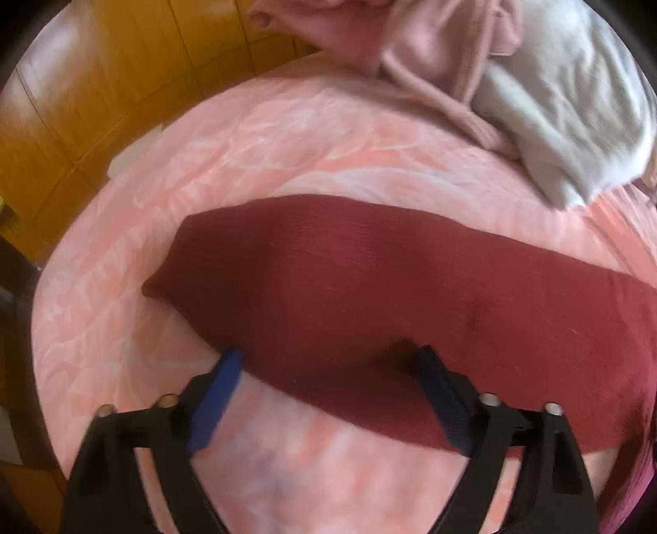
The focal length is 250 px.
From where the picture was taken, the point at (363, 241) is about 140 millimetres away.
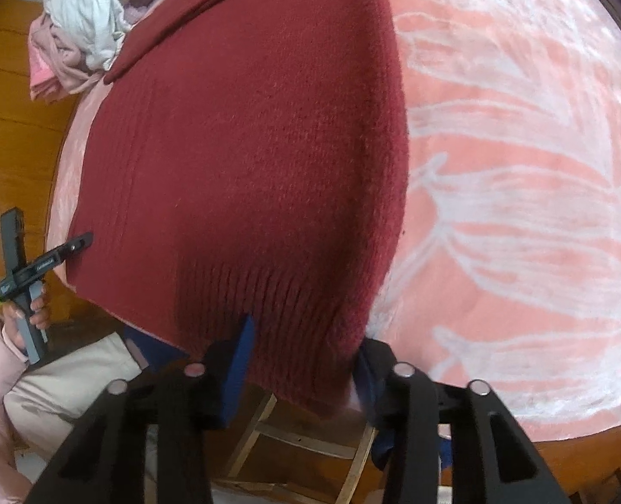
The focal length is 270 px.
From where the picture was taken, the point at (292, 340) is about 116 millimetres away.
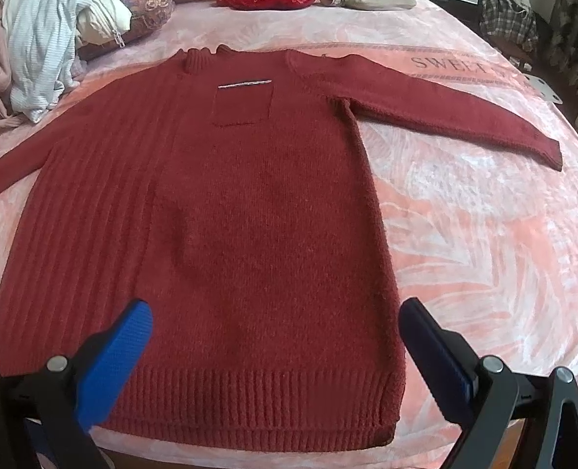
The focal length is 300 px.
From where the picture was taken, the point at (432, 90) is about 415 millimetres away.
